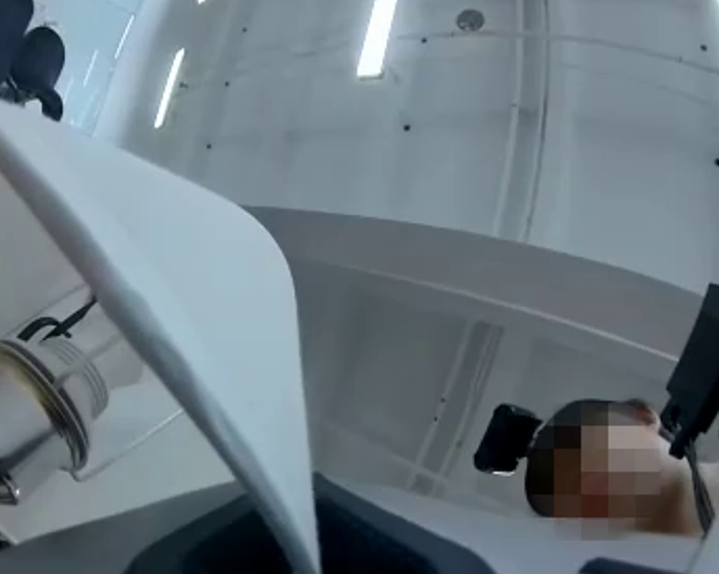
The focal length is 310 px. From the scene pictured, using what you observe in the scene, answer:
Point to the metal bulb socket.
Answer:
(21, 401)

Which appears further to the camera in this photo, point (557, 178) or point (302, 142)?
point (302, 142)

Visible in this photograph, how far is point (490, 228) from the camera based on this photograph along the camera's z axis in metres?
2.39

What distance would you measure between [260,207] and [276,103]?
2774 millimetres

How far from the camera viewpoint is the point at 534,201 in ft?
7.29

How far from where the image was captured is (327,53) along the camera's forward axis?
332.8 centimetres

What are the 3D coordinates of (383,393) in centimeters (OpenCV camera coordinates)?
(21.9, 87.8, 256.3)

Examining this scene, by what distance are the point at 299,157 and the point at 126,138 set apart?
126.02 inches

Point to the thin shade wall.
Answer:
[222, 335]

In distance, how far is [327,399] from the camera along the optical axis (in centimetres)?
279.6

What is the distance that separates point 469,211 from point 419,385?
1401 millimetres

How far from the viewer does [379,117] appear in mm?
3020

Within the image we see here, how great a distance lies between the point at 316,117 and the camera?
3.33 meters

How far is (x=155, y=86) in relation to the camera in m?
3.95

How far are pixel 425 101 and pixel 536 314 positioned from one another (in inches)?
99.84

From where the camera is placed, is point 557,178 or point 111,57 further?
point 111,57

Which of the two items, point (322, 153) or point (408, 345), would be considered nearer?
point (408, 345)

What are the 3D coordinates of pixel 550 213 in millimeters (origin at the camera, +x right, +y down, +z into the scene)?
(1354, -523, 2156)

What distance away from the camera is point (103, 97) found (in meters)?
3.53
